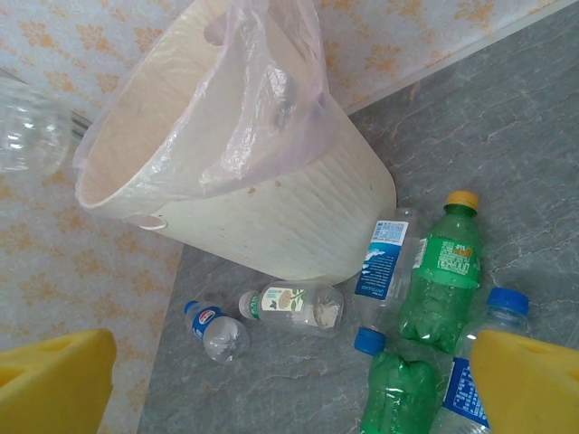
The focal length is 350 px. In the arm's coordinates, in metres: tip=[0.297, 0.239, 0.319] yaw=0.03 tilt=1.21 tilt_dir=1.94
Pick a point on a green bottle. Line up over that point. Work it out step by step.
Green bottle: at (399, 401)
Going straight down, the gripper lands at: (548, 427)
Offset right in the image ≈ -0.094 m
Offset up in the image ≈ 0.022 m
Image right, in the arm's axes = (cos(yaw), sin(yaw)) = (cos(0.03), sin(0.03)) = (1.000, 0.030)
Image up, in the arm's axes = (-sin(yaw), cos(yaw)) = (-0.030, 1.000)
Move = offset right × image right + offset up × image up = -0.094 × (1.000, 0.030) + 0.022 × (-0.030, 1.000) = (-0.095, 0.019) m
Target = tip + move = (0.297, 0.239) + (-0.095, 0.019) = (0.202, 0.258) m
Distance to move = √((-0.095)² + 0.019²) = 0.097 m
Lined up before moving (within 0.02 m)? 0.097 ≥ 0.02, so no
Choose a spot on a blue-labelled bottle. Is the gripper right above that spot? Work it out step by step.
Blue-labelled bottle: at (466, 390)
Going straight down, the gripper lands at: (548, 427)
Offset right in the image ≈ -0.035 m
Offset up in the image ≈ 0.023 m
Image right, in the arm's axes = (cos(yaw), sin(yaw)) = (cos(0.03), sin(0.03)) = (1.000, 0.030)
Image up, in the arm's axes = (-sin(yaw), cos(yaw)) = (-0.030, 1.000)
Move = offset right × image right + offset up × image up = -0.035 × (1.000, 0.030) + 0.023 × (-0.030, 1.000) = (-0.036, 0.022) m
Target = tip + move = (0.297, 0.239) + (-0.036, 0.022) = (0.261, 0.261) m
Distance to move = √((-0.036)² + 0.022²) = 0.042 m
Lined up (within 0.02 m)? 0.042 ≥ 0.02, so no
